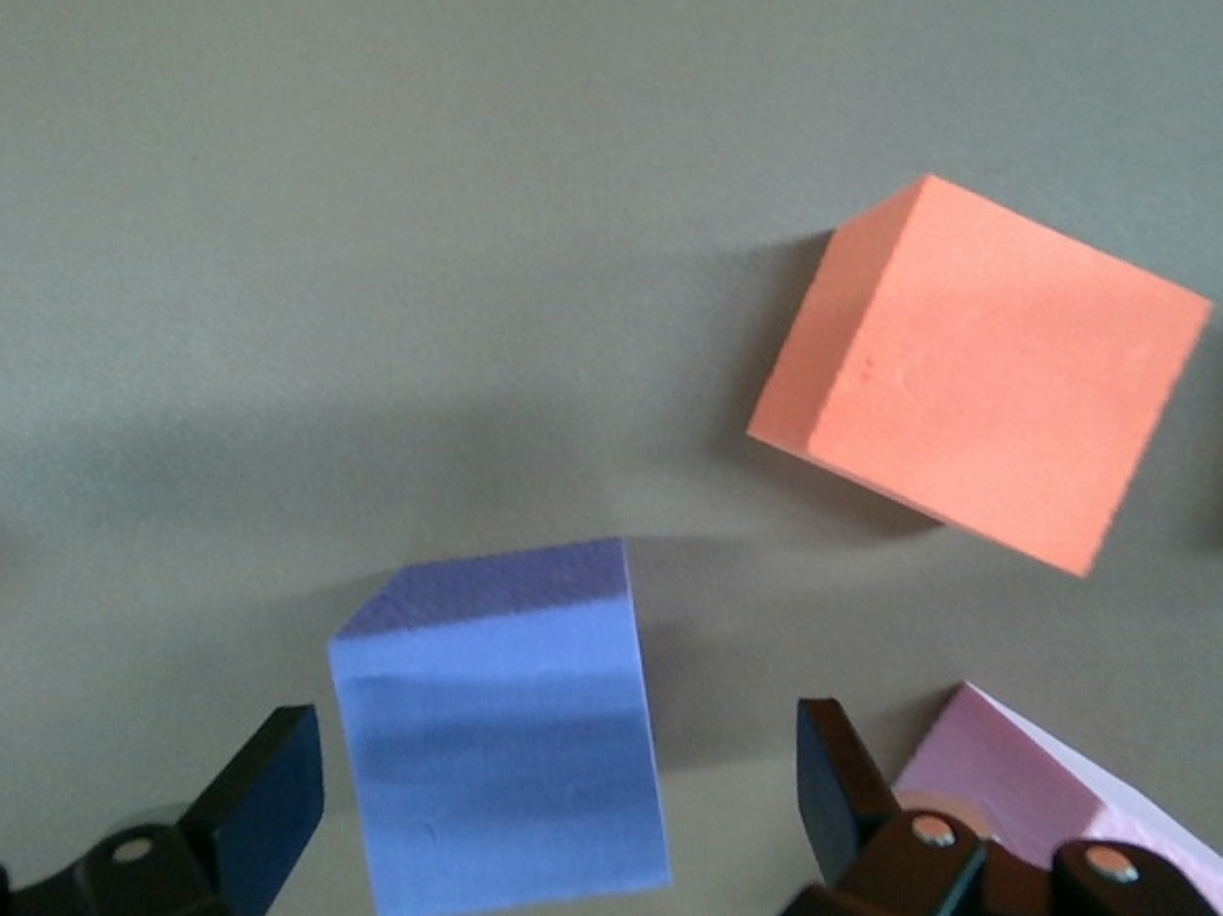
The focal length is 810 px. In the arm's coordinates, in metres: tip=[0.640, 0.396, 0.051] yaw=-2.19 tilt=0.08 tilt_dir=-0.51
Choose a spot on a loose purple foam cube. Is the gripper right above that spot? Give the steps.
Loose purple foam cube: pixel (498, 743)
Where the gripper would land: (559, 716)
Error right in the image ≈ -0.012 m
Error up in the image ≈ -0.004 m
Image right, in the arm's axes = (cos(yaw), sin(yaw)) = (cos(-2.19), sin(-2.19)) = (-0.580, -0.814)
Image up, in the arm's axes = (-sin(yaw), cos(yaw)) = (0.814, -0.580)
Move = error right · image right + error up · image up = -0.012 · (-0.580, -0.814) + (-0.004) · (0.814, -0.580) = (0.004, 0.012) m
Target = tip + move = (0.640, 0.396) + (0.004, 0.012) = (0.644, 0.408) m
Length of the move = √(0.004² + 0.012²) = 0.013 m
Lined up (within 0.02 m)? 0.013 < 0.02, so yes
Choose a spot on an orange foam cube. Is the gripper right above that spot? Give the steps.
Orange foam cube: pixel (979, 398)
Where the gripper would land: (559, 716)
Error right in the image ≈ 0.083 m
Error up in the image ≈ 0.063 m
Image right, in the arm's axes = (cos(yaw), sin(yaw)) = (cos(-2.19), sin(-2.19)) = (-0.580, -0.814)
Image up, in the arm's axes = (-sin(yaw), cos(yaw)) = (0.814, -0.580)
Move = error right · image right + error up · image up = 0.083 · (-0.580, -0.814) + 0.063 · (0.814, -0.580) = (0.003, -0.104) m
Target = tip + move = (0.640, 0.396) + (0.003, -0.104) = (0.643, 0.292) m
Length of the move = √(0.003² + (-0.104)²) = 0.104 m
Lined up (within 0.02 m)? 0.104 ≥ 0.02, so no
